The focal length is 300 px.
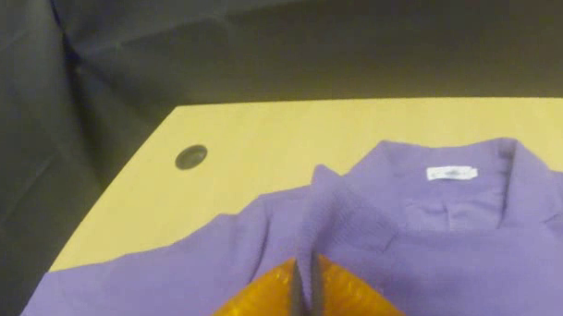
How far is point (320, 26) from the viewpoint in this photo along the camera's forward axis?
36.5 cm

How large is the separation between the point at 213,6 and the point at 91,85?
1.559 feet

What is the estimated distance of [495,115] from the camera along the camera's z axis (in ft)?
1.081

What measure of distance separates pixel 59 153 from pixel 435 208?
0.881 m

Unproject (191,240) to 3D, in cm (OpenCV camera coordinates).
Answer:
(-10.1, 10.6, 31.2)

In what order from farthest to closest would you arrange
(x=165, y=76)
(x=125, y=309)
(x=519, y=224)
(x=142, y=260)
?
(x=165, y=76) > (x=142, y=260) > (x=125, y=309) > (x=519, y=224)

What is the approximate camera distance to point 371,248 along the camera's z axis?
23.5cm

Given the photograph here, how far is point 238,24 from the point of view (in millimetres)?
403

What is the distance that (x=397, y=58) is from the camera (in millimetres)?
366

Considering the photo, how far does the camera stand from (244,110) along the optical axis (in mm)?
512

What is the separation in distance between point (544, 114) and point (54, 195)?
1.240 m

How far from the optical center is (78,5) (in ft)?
1.454

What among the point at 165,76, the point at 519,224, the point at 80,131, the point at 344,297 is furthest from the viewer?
the point at 80,131

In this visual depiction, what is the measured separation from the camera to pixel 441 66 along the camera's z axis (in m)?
0.350

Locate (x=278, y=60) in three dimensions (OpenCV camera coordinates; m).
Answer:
(-0.006, -0.171, 0.437)

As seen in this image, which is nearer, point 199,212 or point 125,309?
point 125,309

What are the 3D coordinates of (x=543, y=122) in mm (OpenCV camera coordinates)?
(359, -46, 287)

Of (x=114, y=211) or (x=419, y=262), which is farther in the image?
(x=114, y=211)

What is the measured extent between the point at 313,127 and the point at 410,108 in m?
0.146

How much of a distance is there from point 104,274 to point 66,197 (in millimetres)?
680

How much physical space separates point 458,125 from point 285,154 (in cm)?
23.9

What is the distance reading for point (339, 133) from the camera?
1.306 ft

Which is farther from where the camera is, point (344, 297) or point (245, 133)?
point (245, 133)
